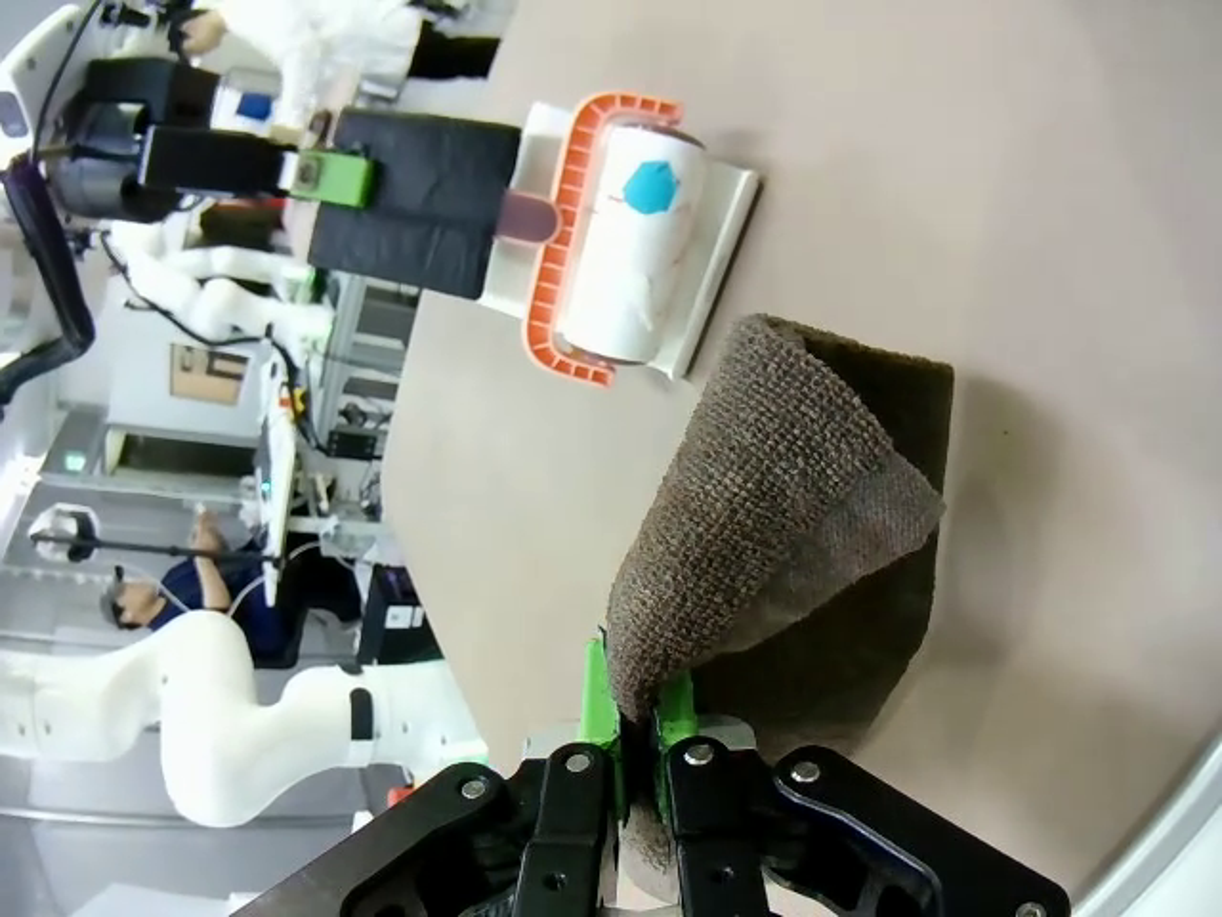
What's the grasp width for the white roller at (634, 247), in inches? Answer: Approx. 1.8 in
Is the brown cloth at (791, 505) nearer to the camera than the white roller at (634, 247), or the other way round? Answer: The brown cloth
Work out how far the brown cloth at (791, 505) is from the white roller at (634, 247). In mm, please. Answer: Approx. 207 mm
